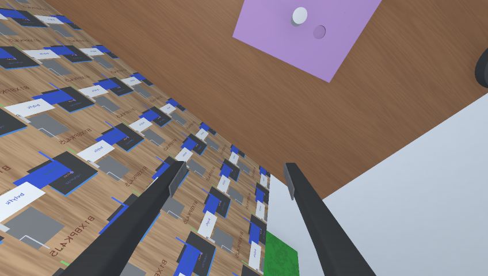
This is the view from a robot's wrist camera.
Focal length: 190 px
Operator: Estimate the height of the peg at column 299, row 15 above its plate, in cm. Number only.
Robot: 5.4
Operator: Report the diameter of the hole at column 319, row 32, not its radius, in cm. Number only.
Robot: 2.0
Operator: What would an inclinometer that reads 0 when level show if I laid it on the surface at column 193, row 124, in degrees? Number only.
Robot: 90
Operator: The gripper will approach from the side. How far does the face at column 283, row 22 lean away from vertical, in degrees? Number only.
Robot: 90
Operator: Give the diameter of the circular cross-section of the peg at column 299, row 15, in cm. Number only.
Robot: 2.0
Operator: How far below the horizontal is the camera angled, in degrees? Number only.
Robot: 62
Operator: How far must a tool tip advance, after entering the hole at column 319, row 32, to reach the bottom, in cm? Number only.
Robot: 0.6
